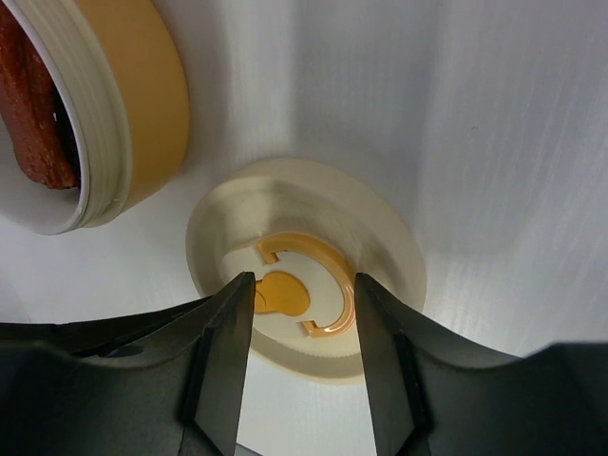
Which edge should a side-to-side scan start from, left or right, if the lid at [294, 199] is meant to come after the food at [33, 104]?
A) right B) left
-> B
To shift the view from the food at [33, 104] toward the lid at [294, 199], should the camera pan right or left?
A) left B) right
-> B
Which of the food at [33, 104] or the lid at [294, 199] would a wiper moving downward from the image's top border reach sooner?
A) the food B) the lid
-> A
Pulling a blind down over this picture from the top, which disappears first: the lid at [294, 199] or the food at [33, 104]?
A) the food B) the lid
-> A
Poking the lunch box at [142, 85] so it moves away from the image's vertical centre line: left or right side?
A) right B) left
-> A
